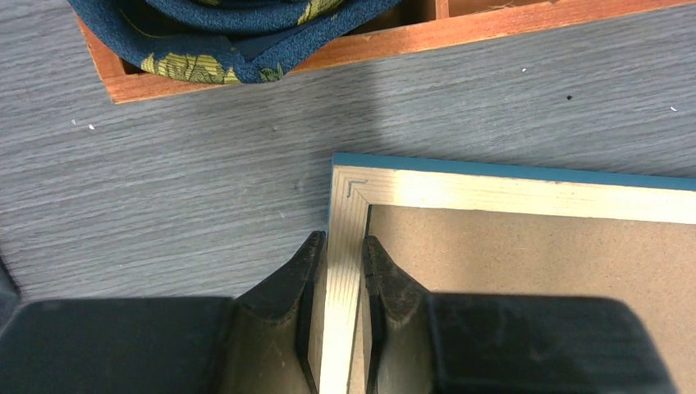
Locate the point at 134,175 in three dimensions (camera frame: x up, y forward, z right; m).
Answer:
(0.010, 0.149, -0.090)

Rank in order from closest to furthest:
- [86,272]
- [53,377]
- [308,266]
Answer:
[53,377] → [308,266] → [86,272]

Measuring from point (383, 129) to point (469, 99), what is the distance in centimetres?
3.6

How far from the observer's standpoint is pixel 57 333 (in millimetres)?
32

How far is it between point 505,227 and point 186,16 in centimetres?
14.6

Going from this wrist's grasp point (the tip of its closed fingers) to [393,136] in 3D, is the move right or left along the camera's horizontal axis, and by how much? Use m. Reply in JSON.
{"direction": "right", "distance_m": 0.022}

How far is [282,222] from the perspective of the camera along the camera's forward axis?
0.524ft

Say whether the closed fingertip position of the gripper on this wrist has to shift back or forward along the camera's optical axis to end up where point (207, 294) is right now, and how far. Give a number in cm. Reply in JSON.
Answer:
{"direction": "forward", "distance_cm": 2.2}

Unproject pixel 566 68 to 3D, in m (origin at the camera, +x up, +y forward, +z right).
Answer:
(0.052, 0.141, 0.088)

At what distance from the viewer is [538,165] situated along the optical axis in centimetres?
15.5

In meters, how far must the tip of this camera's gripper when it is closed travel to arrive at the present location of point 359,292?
0.03

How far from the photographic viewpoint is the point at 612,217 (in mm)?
161

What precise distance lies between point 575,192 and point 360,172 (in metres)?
0.09

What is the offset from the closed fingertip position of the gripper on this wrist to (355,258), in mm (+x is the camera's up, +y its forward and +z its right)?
(-7, 0, 6)

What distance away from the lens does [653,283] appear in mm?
178

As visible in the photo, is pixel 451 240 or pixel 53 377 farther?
pixel 451 240

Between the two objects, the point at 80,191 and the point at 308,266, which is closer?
the point at 308,266

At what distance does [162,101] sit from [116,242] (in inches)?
2.74

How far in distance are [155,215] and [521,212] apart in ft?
0.53

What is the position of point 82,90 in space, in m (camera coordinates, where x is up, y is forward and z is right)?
(0.042, 0.136, -0.103)

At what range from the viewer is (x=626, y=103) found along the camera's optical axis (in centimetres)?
14.7

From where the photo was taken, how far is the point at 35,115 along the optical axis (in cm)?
13.8

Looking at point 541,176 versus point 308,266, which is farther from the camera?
point 541,176

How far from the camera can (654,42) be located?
0.14m

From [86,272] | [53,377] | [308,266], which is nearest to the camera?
[53,377]

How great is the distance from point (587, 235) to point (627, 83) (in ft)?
0.22

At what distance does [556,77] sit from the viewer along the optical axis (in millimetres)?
142
